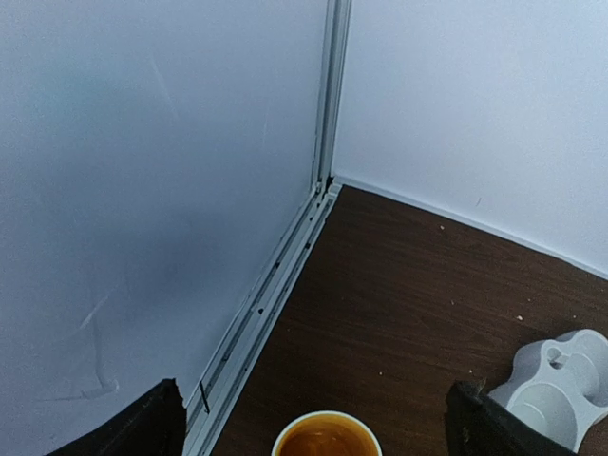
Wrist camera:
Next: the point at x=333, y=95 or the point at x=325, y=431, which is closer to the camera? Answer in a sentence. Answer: The nearer one is the point at x=325, y=431.
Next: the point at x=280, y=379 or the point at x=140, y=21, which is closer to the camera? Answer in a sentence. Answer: The nearer one is the point at x=140, y=21.
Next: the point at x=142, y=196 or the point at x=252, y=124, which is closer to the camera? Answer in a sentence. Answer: The nearer one is the point at x=142, y=196.
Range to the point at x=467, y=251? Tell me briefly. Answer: Roughly 0.517 m from the viewpoint.
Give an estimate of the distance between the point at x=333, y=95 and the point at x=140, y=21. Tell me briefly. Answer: Looks like 0.408 m.
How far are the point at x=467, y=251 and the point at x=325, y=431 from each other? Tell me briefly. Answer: Just about 0.388 m.
